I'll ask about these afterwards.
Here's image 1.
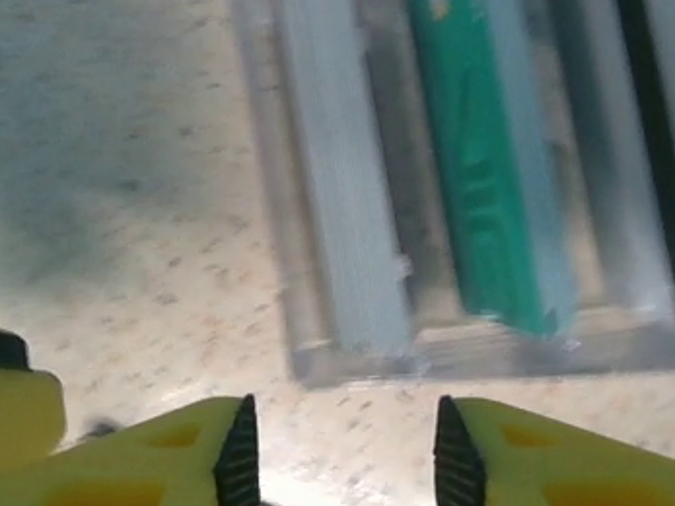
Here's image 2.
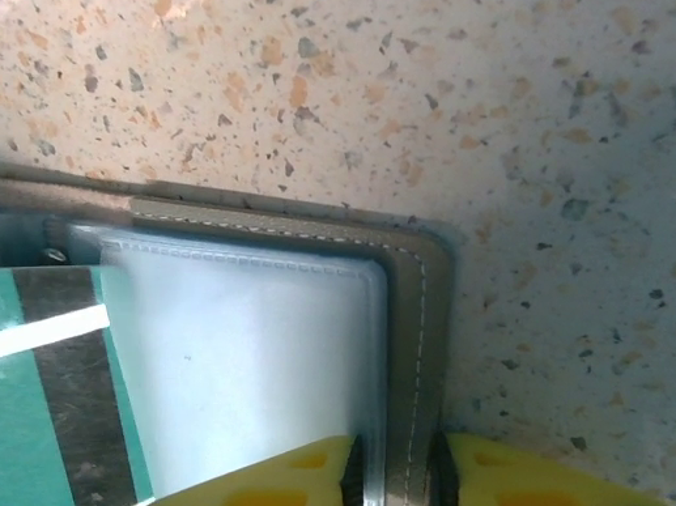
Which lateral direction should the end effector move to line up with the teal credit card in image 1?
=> Right
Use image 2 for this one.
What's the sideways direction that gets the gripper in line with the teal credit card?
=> Left
